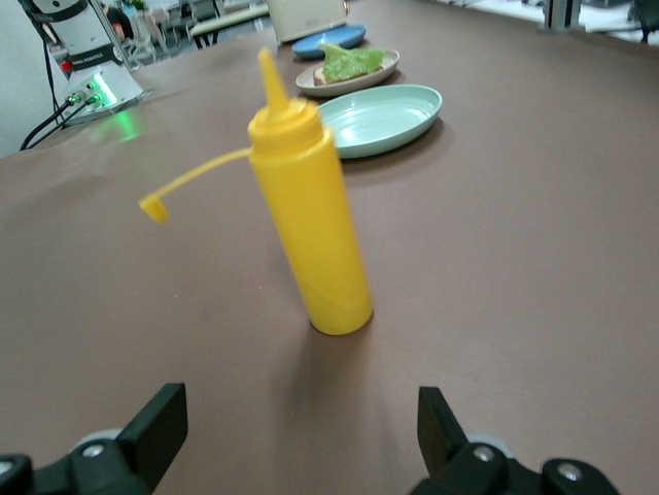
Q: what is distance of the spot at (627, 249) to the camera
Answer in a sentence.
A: That's 272 mm.
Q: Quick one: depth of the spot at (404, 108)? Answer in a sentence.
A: The spot at (404, 108) sits about 554 mm away.
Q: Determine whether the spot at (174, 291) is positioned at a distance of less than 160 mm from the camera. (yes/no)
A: No
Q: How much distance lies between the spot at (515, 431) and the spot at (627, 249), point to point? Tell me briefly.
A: Approximately 162 mm.
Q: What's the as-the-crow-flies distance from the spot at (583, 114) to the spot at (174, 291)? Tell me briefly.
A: Looks like 465 mm.
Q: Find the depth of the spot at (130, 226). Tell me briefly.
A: Estimated at 495 mm.
